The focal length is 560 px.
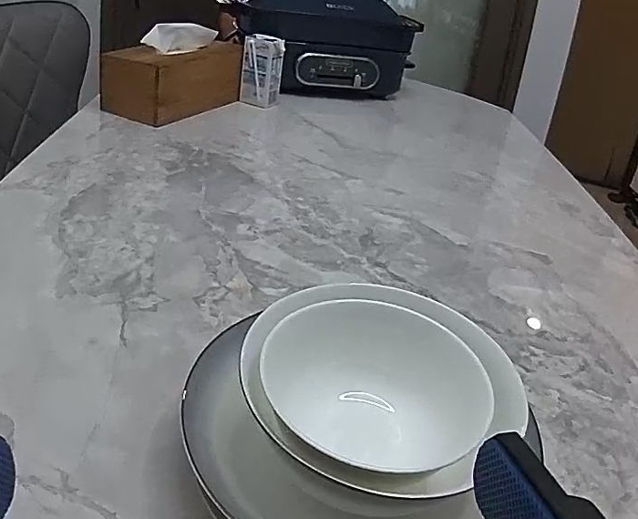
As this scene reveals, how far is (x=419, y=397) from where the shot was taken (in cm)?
31.0

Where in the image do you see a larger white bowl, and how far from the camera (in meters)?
(505,395), 0.310 meters

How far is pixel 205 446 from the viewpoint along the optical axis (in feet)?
0.96

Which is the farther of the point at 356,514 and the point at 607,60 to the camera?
the point at 607,60

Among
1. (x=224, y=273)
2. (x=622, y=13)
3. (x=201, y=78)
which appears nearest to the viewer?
(x=224, y=273)

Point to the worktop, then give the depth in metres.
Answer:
(261, 204), 0.607 metres

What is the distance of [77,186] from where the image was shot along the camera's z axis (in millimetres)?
582

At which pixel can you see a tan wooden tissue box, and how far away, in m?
(169, 81), 0.717 m

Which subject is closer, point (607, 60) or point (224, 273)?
point (224, 273)

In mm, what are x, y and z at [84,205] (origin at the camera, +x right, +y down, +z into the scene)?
(-242, -58, 551)

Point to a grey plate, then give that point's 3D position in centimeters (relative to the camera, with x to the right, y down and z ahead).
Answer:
[252, 487], at (-3.3, 11.9, 27.8)

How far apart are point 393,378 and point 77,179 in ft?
1.47

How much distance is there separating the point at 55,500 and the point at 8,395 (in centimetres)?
9.5

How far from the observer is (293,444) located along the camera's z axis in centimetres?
26.1

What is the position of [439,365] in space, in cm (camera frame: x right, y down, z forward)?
(7.1, 6.1, 32.2)

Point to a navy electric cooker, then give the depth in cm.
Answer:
[334, 45], 88.8 cm

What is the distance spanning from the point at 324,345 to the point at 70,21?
0.97 metres

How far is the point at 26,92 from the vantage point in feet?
3.07

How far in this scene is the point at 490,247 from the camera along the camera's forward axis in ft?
2.02

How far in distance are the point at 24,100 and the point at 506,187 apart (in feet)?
2.80

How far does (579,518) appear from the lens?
0.08 meters

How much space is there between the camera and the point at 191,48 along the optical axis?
779 mm
